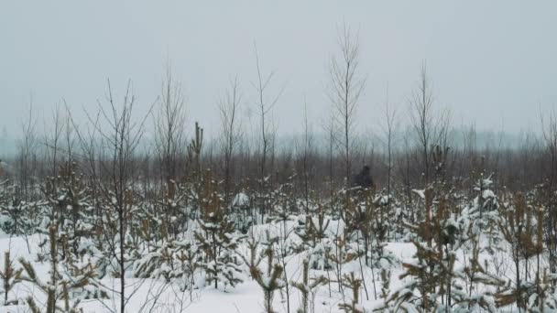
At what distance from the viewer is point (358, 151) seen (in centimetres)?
2130

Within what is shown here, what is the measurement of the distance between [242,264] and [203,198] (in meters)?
1.72

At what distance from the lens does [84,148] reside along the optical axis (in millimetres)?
3812

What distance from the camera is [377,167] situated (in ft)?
117

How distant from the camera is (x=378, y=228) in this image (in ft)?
26.9

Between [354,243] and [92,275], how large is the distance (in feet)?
24.3

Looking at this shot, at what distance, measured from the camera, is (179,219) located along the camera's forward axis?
10.6 metres

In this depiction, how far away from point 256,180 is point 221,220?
10287mm

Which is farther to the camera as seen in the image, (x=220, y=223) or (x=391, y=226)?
(x=391, y=226)

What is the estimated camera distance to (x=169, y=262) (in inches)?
300

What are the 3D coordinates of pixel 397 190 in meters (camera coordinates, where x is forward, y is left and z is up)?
(20.91, -6.50, -1.88)

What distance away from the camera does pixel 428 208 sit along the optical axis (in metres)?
3.98

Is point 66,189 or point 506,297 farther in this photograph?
point 66,189

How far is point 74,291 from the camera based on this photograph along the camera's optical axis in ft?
19.8

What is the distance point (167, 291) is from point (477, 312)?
194 inches

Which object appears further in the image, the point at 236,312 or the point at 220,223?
the point at 220,223

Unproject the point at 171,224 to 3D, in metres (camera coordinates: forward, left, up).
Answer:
(10.48, 2.93, -1.88)

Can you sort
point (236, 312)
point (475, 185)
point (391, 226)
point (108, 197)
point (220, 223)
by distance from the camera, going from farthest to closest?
point (391, 226) > point (475, 185) > point (220, 223) > point (236, 312) > point (108, 197)

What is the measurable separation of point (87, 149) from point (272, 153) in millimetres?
12916

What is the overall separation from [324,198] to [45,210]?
53.5ft

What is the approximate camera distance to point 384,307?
152 inches

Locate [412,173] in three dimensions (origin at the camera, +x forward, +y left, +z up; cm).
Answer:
(1753, -617, -78)

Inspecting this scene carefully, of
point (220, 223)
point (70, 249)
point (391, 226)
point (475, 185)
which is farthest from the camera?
point (391, 226)
